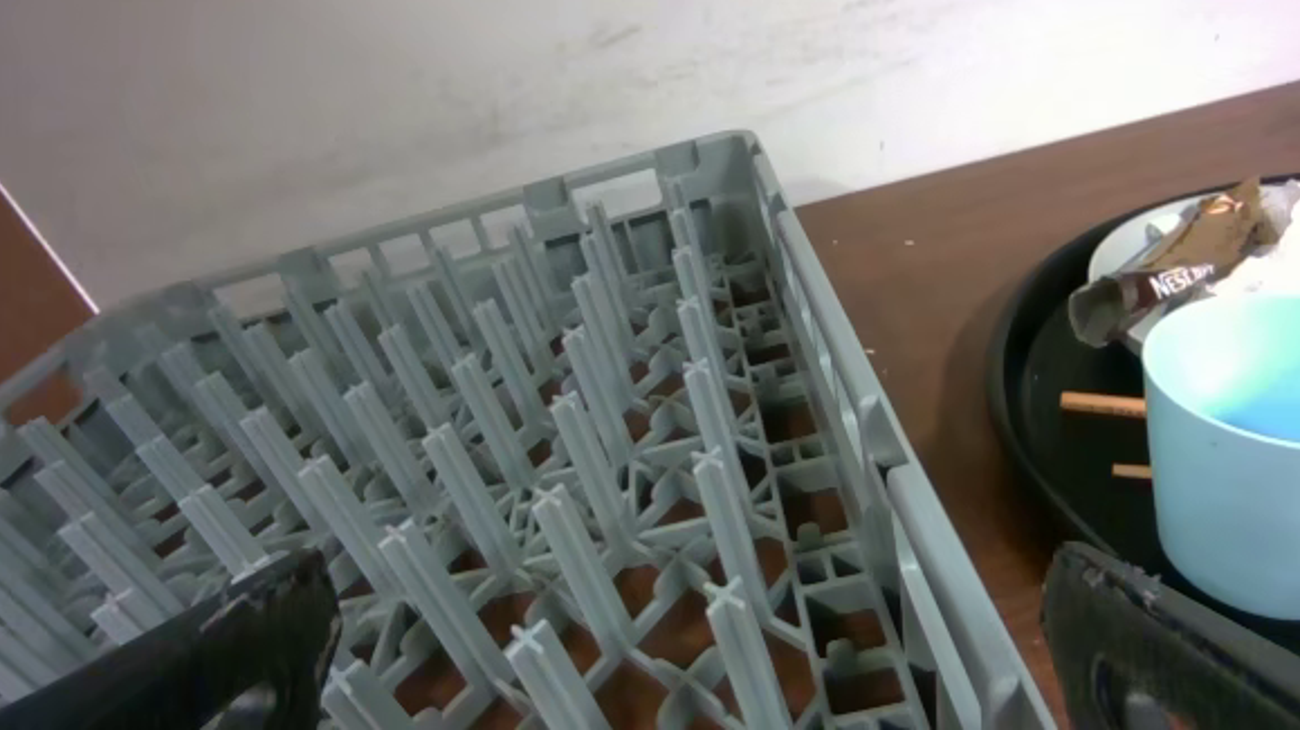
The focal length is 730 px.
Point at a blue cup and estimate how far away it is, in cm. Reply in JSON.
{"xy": [1274, 369], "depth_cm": 23.8}
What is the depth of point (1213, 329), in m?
0.236
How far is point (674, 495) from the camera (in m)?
0.337
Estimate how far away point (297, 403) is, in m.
0.464
